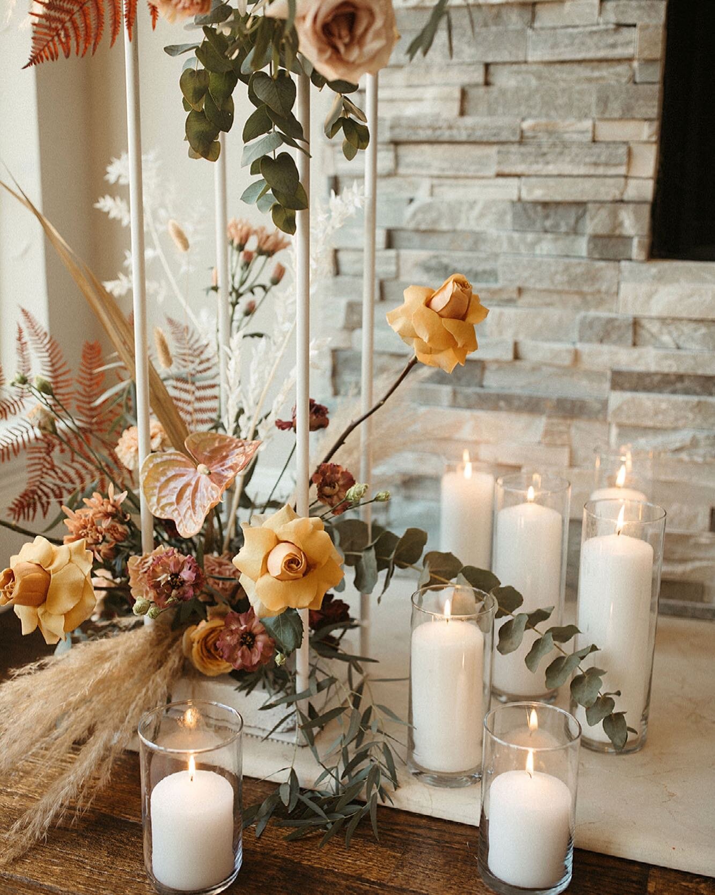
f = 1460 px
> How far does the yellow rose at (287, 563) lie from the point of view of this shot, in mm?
Depth: 1258 mm.
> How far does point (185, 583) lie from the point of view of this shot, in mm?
Depth: 1348 mm.
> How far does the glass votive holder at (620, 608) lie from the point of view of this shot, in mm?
Depth: 1451 mm.
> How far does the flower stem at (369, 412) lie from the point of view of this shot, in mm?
Depth: 1437 mm.
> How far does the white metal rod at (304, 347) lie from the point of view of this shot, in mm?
Depth: 1317 mm.
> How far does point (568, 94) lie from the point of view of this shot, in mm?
Depth: 1744 mm.
